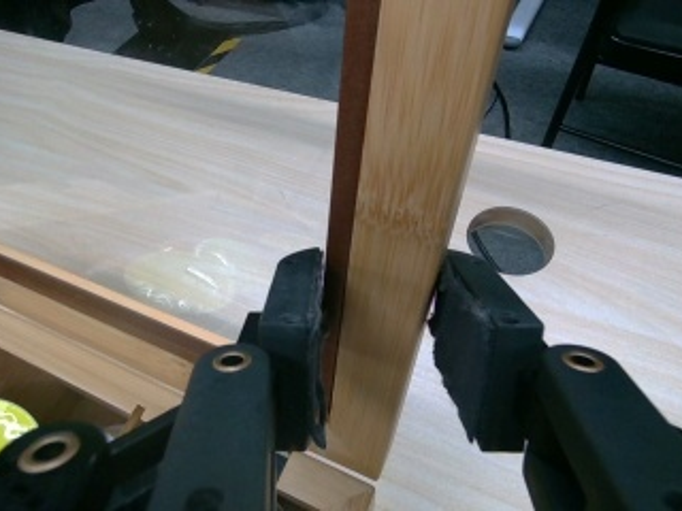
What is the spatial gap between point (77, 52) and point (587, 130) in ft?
3.975

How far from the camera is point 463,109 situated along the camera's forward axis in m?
0.061

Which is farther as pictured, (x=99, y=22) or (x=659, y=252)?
(x=99, y=22)

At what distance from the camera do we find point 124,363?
160mm

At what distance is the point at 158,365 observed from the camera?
0.152 meters

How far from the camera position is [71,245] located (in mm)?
287

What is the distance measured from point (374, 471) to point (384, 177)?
93mm

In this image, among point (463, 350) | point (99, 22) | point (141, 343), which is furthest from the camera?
point (99, 22)

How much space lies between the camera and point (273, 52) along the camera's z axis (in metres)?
1.512

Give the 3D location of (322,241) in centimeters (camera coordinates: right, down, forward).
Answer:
(-1.1, -0.8, 28.0)

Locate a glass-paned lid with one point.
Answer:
(410, 160)

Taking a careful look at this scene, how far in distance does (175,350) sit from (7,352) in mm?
74

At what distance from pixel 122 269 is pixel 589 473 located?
274mm

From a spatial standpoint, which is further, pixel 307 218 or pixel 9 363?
pixel 307 218

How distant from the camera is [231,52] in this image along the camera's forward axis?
4.998 feet

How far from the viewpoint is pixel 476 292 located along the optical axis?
0.082 meters

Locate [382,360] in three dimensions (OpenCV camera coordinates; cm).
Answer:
(0.9, 2.2, 9.5)

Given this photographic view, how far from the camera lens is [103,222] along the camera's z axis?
0.297m
